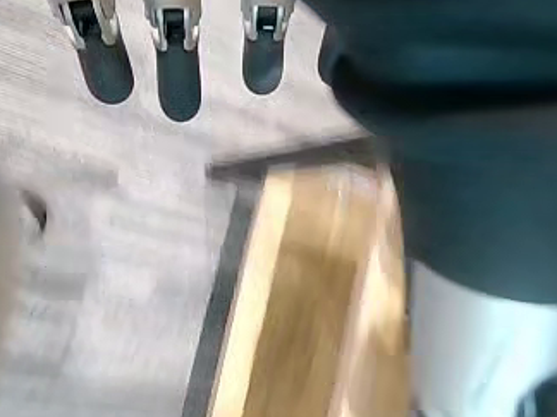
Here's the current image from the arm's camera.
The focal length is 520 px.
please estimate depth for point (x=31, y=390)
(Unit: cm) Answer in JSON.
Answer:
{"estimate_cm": 47.7}
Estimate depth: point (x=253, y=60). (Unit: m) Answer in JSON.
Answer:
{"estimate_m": 0.172}
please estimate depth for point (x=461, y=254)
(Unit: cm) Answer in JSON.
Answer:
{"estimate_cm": 5.9}
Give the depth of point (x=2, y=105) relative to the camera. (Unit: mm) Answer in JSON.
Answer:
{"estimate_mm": 458}
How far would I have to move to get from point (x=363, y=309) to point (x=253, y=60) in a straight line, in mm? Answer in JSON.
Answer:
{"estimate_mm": 225}
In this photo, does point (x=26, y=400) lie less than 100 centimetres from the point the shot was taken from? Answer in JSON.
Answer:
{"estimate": true}
